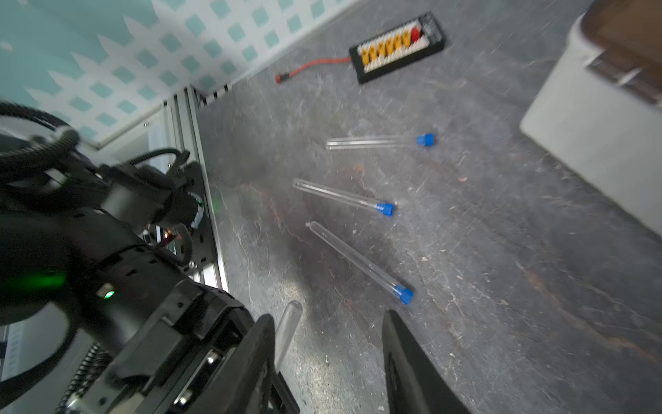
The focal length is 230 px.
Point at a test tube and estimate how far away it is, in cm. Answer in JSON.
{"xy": [380, 276], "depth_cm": 29.7}
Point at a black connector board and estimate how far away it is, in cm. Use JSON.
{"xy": [414, 39], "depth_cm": 37.8}
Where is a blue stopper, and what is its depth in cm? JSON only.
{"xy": [384, 207], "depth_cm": 31.8}
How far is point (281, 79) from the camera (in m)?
0.464
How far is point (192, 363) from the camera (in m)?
0.129
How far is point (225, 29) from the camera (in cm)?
48.4
